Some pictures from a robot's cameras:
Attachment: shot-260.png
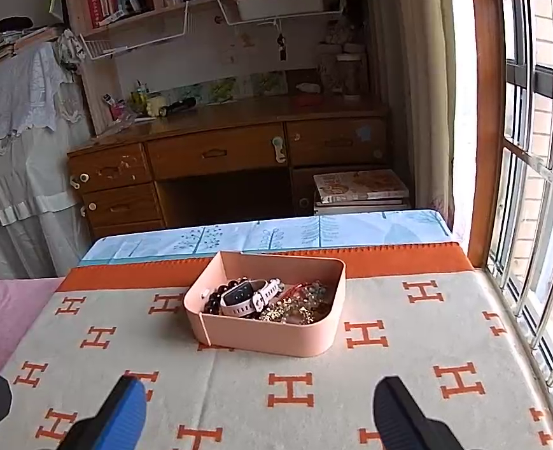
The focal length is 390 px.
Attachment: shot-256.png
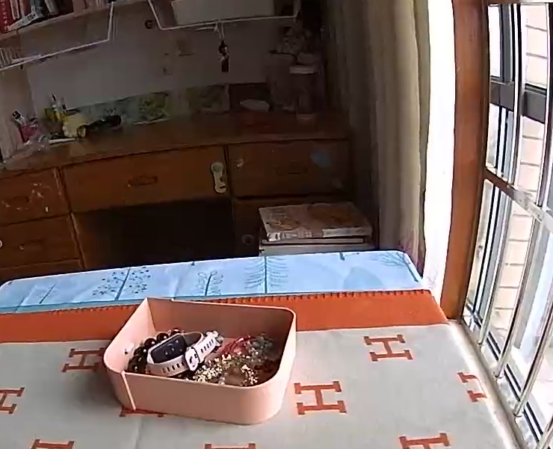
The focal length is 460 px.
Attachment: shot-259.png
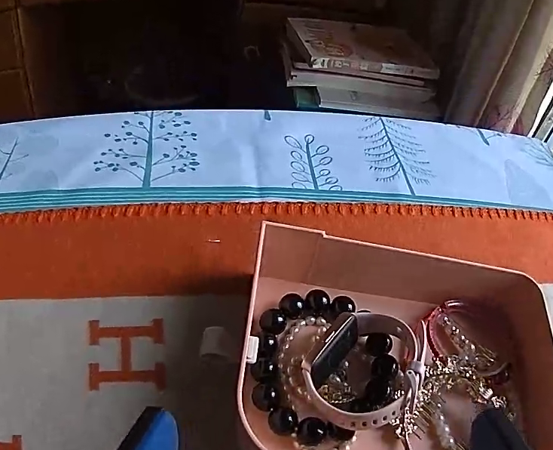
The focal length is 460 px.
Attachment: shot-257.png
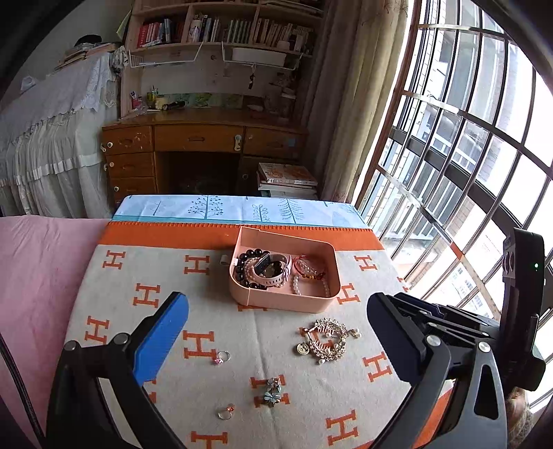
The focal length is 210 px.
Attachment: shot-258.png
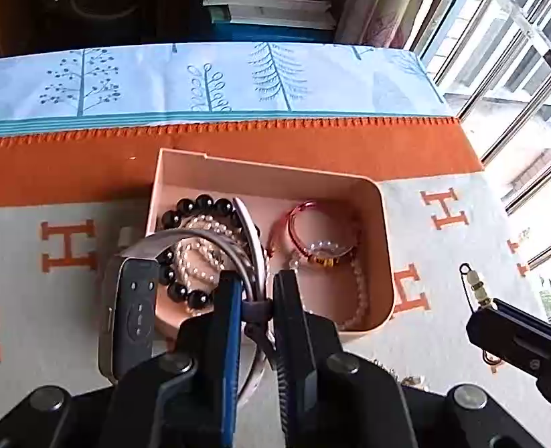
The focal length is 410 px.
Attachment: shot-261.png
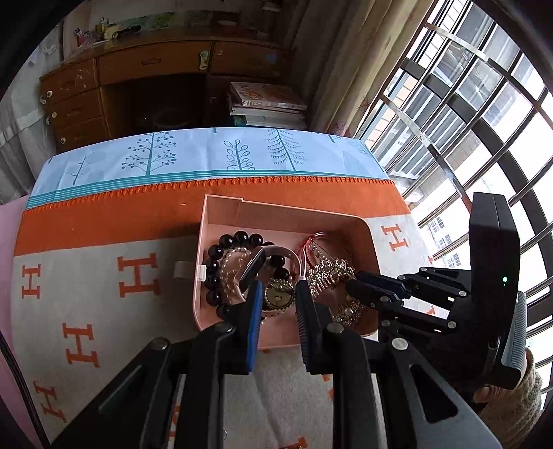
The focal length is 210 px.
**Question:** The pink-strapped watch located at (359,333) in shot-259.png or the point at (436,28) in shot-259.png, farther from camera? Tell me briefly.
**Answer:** The point at (436,28) in shot-259.png is the more distant one.

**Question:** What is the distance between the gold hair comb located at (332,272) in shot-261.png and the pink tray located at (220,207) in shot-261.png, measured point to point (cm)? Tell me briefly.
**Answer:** Around 13.1 cm.

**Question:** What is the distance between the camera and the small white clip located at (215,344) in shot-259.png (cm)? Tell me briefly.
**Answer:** The depth is 22.0 cm.

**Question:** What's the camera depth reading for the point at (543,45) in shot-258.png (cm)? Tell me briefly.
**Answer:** Its depth is about 54.6 cm.

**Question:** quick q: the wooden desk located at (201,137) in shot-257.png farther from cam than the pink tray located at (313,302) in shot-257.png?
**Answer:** Yes

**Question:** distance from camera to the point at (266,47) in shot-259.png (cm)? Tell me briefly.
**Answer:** Depth: 98.6 cm.

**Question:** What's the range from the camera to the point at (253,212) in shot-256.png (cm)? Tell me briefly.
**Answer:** Its depth is about 130.7 cm.

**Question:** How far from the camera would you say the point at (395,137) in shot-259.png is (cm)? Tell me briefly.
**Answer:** About 41.5 cm.

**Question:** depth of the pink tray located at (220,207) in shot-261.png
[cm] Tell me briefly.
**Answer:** That's 19.6 cm.

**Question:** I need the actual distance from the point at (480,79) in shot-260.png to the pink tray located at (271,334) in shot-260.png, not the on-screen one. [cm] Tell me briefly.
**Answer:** It comes to 80.9 cm.

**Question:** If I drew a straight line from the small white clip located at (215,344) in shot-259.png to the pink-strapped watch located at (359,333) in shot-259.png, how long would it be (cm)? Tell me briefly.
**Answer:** About 8.2 cm apart.

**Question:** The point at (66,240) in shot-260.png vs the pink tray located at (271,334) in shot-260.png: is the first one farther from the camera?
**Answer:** Yes

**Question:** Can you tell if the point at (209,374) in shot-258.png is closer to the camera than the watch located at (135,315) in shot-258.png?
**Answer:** Yes

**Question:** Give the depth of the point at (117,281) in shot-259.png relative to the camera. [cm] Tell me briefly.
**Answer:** Roughly 27.2 cm from the viewpoint.

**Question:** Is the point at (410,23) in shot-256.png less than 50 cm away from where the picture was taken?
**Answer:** No

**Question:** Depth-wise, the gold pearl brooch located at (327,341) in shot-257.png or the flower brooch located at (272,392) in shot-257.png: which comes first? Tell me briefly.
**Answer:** The closer one is the flower brooch.

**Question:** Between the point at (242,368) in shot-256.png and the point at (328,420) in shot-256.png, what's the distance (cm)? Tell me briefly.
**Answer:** Around 10.2 cm.

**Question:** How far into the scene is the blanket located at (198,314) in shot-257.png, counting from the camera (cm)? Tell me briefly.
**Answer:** Estimated at 28.6 cm.

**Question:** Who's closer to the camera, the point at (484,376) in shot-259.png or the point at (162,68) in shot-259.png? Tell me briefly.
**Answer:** Pretty sure it's the point at (484,376) in shot-259.png.

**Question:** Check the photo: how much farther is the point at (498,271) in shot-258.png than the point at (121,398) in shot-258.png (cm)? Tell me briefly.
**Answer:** Roughly 30.0 cm farther from the camera.

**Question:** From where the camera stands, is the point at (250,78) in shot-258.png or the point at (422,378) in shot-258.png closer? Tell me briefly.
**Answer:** The closer one is the point at (422,378) in shot-258.png.

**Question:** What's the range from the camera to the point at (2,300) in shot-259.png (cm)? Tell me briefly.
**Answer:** 25.2 cm.

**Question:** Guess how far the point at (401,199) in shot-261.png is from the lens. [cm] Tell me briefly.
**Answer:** Roughly 34.9 cm.

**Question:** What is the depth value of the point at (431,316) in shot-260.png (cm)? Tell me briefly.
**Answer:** Roughly 42.5 cm.

